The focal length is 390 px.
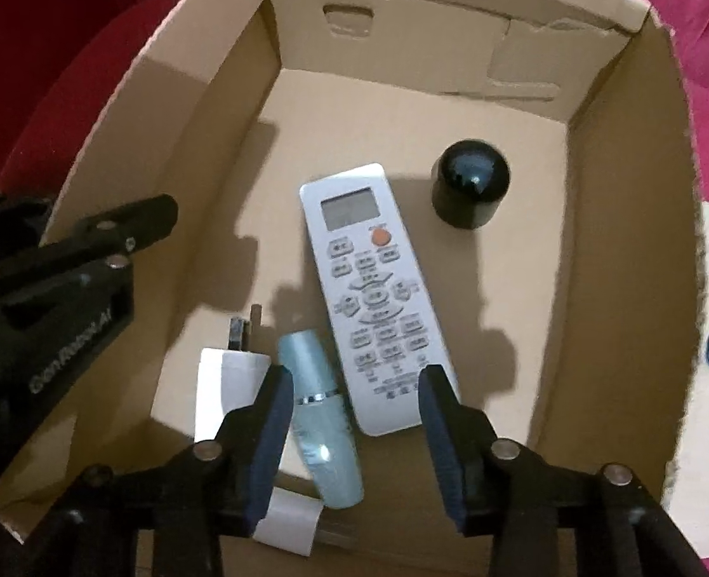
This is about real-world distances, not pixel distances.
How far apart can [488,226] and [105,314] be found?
187 mm

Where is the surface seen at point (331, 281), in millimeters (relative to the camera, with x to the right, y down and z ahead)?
(-11, -3, 186)

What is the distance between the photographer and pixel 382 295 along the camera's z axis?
17.9 centimetres

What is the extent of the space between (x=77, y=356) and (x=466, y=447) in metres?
0.092

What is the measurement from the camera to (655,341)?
0.103m

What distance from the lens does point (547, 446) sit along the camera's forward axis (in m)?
0.167

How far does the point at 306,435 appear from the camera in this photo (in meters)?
0.167

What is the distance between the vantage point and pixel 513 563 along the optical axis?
0.156ft

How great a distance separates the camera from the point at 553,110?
0.209 meters

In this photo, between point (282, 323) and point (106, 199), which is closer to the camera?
point (106, 199)

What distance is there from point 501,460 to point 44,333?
0.331ft

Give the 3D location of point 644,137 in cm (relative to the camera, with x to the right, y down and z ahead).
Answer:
(12.5, -6.4, 12.4)

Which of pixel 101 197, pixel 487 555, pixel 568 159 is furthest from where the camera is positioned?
pixel 568 159

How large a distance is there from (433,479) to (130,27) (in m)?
0.484

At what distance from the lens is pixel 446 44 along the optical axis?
18.6 centimetres

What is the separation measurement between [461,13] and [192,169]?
0.162m

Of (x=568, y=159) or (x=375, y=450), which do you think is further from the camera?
(x=568, y=159)

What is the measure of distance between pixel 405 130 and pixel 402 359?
13.8 cm

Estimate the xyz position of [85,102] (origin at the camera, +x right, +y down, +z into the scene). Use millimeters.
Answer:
(-248, -167, 265)

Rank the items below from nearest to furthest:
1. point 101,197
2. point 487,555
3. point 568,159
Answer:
1. point 101,197
2. point 487,555
3. point 568,159

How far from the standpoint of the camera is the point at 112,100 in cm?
11.4

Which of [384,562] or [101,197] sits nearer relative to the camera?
[101,197]

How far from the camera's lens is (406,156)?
0.718 feet
